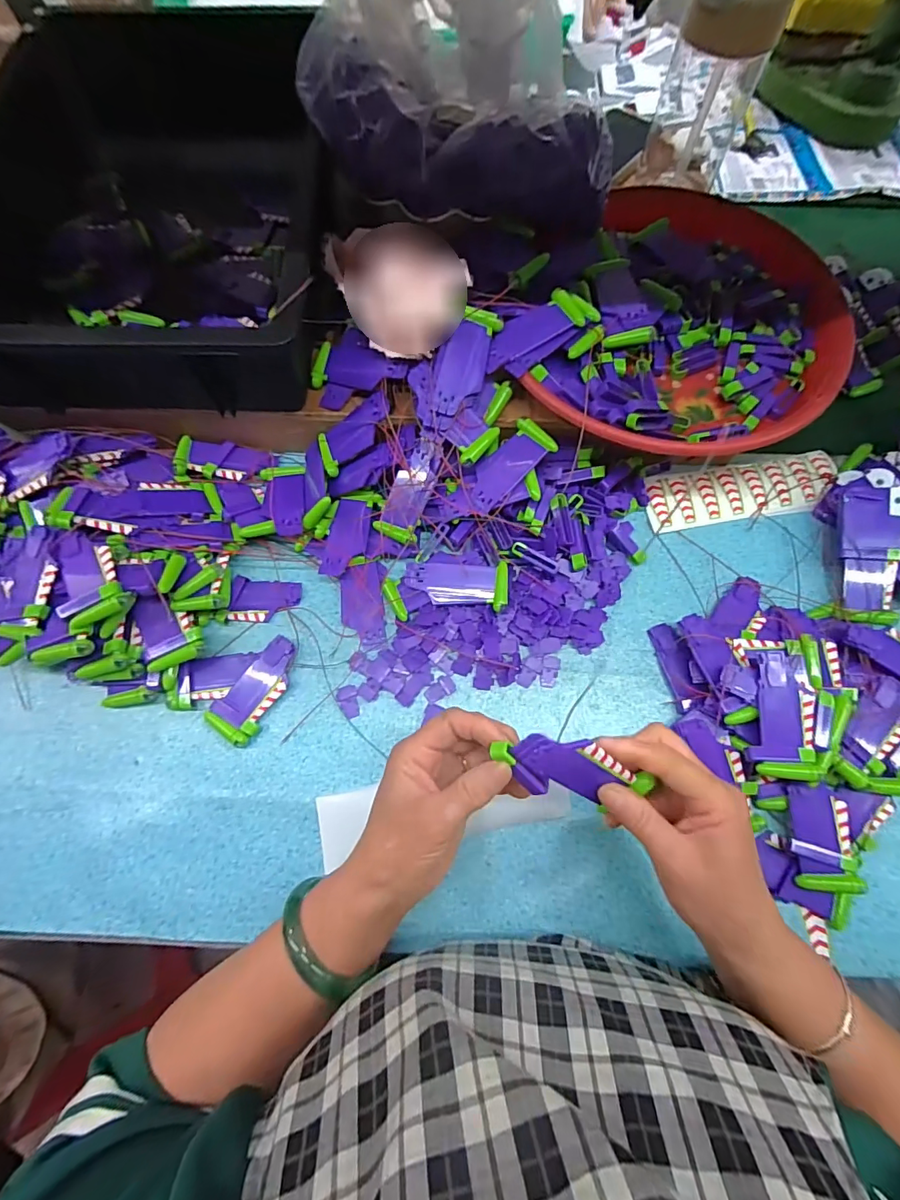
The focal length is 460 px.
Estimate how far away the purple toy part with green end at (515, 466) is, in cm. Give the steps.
Endpoints: (546, 431), (475, 503)
Physical size ~ 8.8 cm
Size in the image = sqrt((546 - 475)**2 + (503 - 431)**2) = 101 px
Distance from the camera = focal length * physical size / size in the image = 460 * 8.8 / 101 = 40.1 cm
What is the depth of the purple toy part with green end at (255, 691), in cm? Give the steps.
Endpoints: (294, 645), (212, 728)
Physical size ~ 9.8 cm
Size in the image = sqrt((294 - 212)**2 + (728 - 645)**2) = 117 px
Distance from the camera = focal length * physical size / size in the image = 460 * 9.8 / 117 = 38.5 cm
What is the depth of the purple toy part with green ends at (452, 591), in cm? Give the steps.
Endpoints: (382, 594), (508, 581)
Physical size ~ 11.1 cm
Size in the image = sqrt((508 - 382)**2 + (594 - 581)**2) = 127 px
Distance from the camera = focal length * physical size / size in the image = 460 * 11.1 / 127 = 40.2 cm
